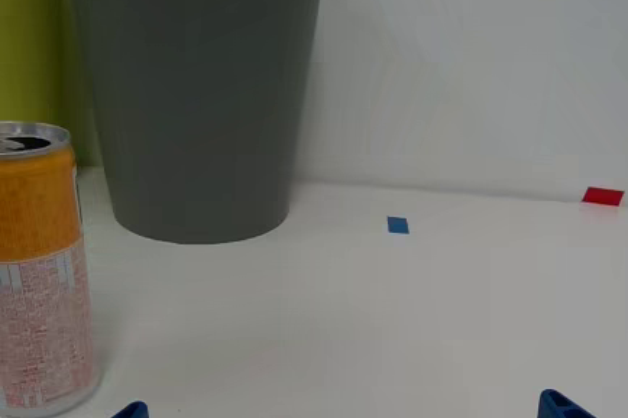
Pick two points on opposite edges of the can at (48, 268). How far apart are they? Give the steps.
Physical span ~ 13.6 cm
Edges: (48, 125), (48, 415)
Apparent span = 415 - 125 = 290 px
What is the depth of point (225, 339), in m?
0.348
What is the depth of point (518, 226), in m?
0.567
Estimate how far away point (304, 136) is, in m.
0.611
